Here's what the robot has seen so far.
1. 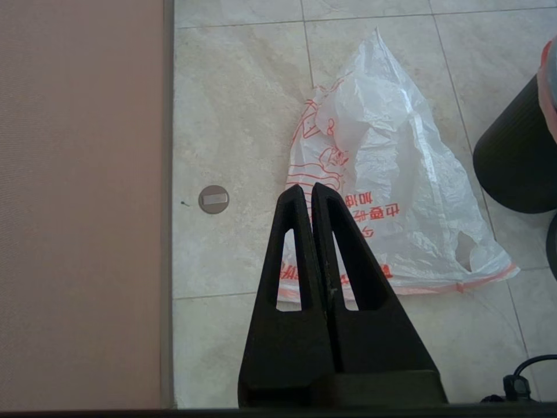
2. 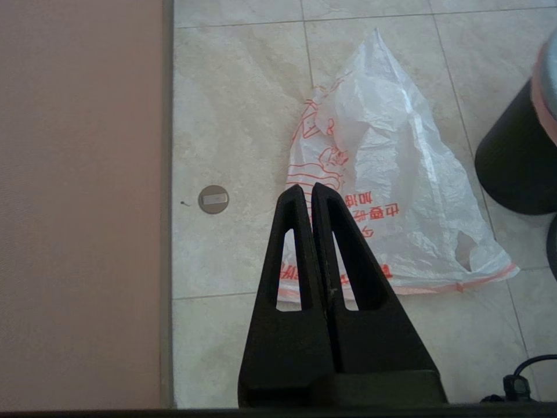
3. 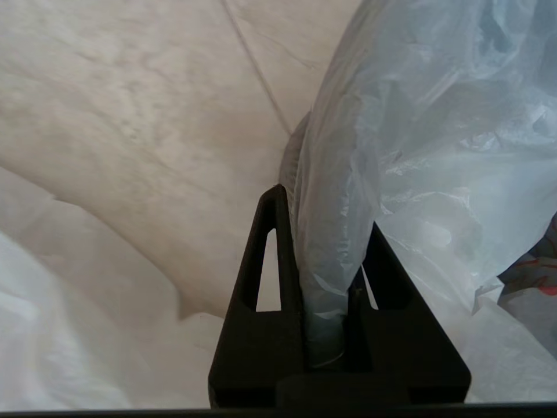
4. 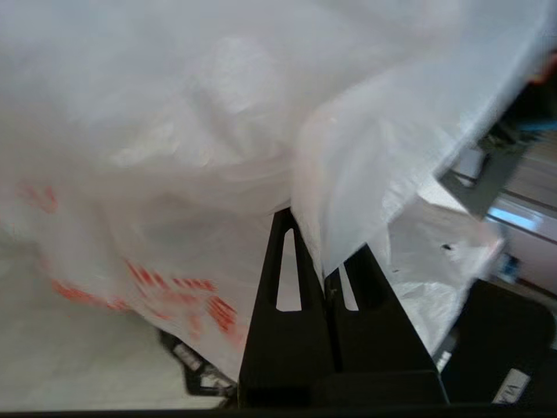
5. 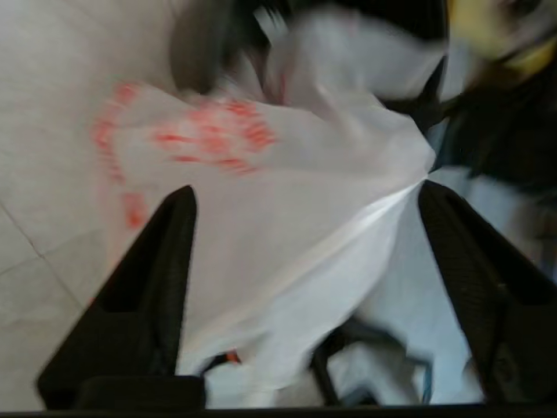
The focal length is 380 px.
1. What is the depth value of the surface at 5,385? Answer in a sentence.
The surface at 5,385 has a depth from the camera of 0.617 m.
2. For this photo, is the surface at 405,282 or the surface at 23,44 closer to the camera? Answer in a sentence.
For the surface at 405,282 versus the surface at 23,44, closer to the camera is the surface at 23,44.
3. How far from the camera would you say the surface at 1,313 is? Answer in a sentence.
The distance between the lens and the surface at 1,313 is 0.565 m.
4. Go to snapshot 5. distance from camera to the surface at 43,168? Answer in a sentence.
The surface at 43,168 is at a depth of 0.514 m.
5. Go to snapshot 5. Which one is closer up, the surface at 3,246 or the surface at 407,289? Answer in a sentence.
Looking at the surface at 3,246 and the surface at 407,289, the camera sits closer to the surface at 3,246.
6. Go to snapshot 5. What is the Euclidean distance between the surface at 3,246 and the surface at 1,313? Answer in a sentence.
The actual distance between the surface at 3,246 and the surface at 1,313 is close to 0.119 m.
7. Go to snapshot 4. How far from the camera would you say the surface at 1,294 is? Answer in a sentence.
The scene depth at the surface at 1,294 is 0.631 m.
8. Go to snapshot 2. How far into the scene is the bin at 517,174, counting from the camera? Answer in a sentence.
The camera sees the bin at 517,174 at a depth of 0.679 m.
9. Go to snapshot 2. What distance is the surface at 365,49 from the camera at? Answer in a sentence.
The surface at 365,49 lies at roughly 0.640 m from the camera.
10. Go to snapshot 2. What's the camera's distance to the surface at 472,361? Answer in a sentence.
The surface at 472,361 is at a depth of 0.664 m.
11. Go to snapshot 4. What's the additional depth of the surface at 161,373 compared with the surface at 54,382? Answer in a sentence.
Along the viewing axis, the surface at 161,373 lies beyond the surface at 54,382 by 0.193 m.
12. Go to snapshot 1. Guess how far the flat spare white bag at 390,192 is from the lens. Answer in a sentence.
The photo places the flat spare white bag at 390,192 at a depth of 0.631 m.
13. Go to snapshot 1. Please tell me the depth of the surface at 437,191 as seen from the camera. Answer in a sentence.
Seen from the camera, the surface at 437,191 lies at a depth of 0.585 m.
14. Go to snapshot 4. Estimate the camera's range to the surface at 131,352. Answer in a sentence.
The camera is separated from the surface at 131,352 by 0.874 m.
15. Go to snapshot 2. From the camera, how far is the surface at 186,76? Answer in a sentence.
The surface at 186,76 is at a depth of 0.866 m.
